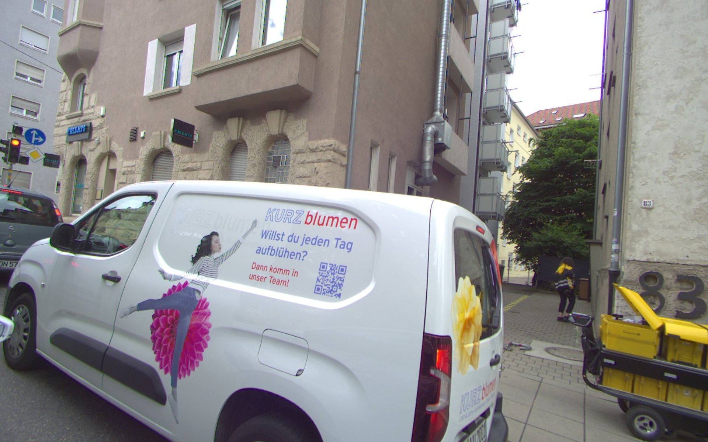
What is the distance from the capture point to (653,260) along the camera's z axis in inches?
186

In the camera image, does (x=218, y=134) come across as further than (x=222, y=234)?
Yes

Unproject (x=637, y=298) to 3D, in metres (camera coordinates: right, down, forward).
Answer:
(2.94, 0.68, 3.80)

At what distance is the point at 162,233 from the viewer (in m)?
2.46

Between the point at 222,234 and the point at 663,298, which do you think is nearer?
the point at 222,234

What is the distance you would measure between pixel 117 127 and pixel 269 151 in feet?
24.6

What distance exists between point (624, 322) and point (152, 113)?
12970 mm

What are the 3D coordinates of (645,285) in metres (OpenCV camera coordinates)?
(3.71, 0.67, 4.65)

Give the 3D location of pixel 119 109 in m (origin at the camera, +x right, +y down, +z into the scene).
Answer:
(-8.26, -4.10, 12.74)

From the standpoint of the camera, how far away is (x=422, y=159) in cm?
1150

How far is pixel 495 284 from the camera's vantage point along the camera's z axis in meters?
2.13

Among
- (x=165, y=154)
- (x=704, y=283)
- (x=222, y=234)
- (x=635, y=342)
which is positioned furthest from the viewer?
(x=165, y=154)

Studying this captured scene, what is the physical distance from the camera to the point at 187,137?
395 inches

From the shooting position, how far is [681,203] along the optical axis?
15.1 ft

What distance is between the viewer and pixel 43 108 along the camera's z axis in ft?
96.2

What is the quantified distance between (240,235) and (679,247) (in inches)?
212

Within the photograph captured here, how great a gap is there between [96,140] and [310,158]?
10.1m

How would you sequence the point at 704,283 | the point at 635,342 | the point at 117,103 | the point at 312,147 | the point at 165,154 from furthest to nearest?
the point at 117,103 → the point at 165,154 → the point at 312,147 → the point at 704,283 → the point at 635,342

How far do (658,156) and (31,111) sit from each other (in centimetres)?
3901

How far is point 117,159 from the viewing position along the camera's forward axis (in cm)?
1296

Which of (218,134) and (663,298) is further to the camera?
(218,134)

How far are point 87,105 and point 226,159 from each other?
28.2 feet

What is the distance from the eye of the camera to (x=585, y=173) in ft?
83.4
